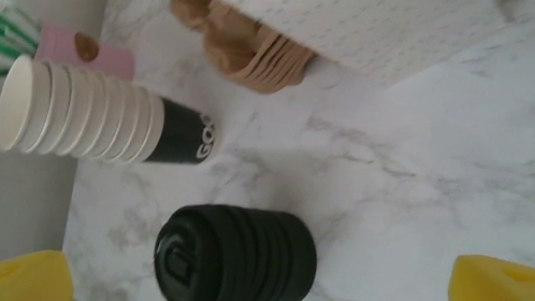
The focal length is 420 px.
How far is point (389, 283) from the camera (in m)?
0.34
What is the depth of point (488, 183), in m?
0.30
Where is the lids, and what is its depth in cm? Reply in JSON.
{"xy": [237, 262], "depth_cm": 32.3}
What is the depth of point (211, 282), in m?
0.31
